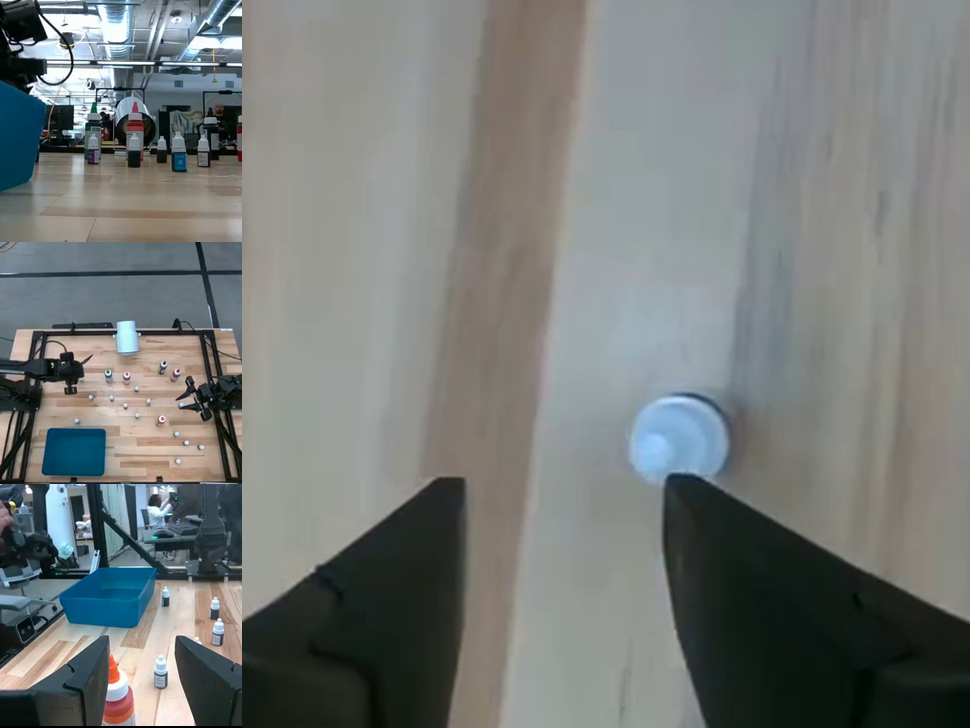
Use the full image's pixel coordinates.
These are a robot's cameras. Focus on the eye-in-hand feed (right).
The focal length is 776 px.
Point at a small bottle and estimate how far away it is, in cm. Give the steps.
Position in the image: (680, 443)
Edges: (629, 438), (730, 438)
Span in pixels = 730 - 629 = 101 px
Real span ≈ 2.1 cm
Depth = focal length * real span / span in pixels = 776 * 2.1 / 101 = 16.1 cm
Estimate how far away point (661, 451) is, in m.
0.161
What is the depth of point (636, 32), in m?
0.183
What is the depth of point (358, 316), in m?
0.213
